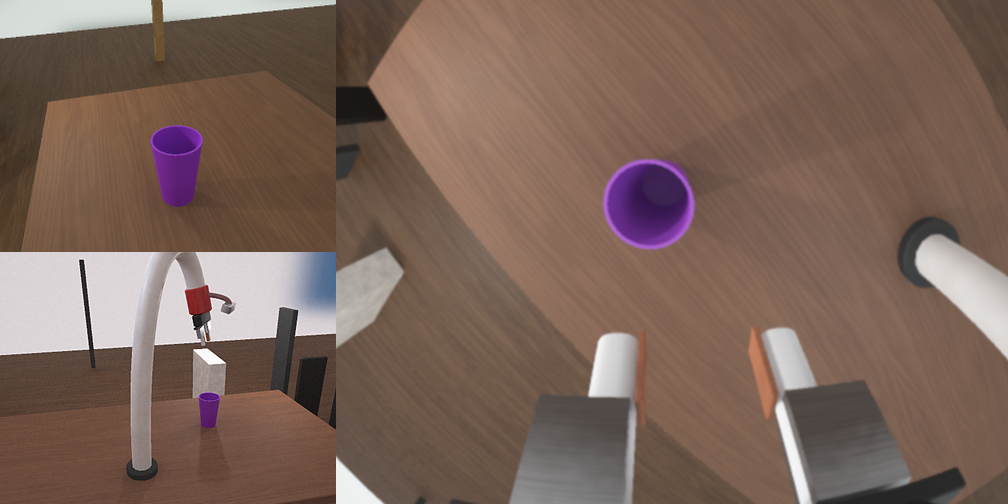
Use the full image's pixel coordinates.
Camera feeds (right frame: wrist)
Question: distance the spot at column 993, row 400 and the cup seen at column 649, row 202
A: 41.5 cm
B: 68.8 cm
Answer: B

Question: Estimate the camera's range to the spot at column 993, row 400.
A: 79.1 cm
B: 48.1 cm
Answer: B

Question: Estimate how far the spot at column 766, row 166 lies from the spot at column 756, row 316 in the physical scene.
A: 10.1 cm
B: 5.5 cm
C: 18.4 cm
D: 33.7 cm
Answer: C

Question: From where this photo was taken, how far away is the spot at column 766, row 166?
A: 40.5 cm
B: 8.9 cm
C: 18.9 cm
D: 4.1 cm
Answer: A

Question: Where along the depth axis is the cup seen at column 649, row 202, counting from the camera?
A: 42.1 cm
B: 23.2 cm
Answer: A

Question: How far is the spot at column 756, row 316 from me, looking through this camera?
A: 33.0 cm
B: 46.5 cm
Answer: B

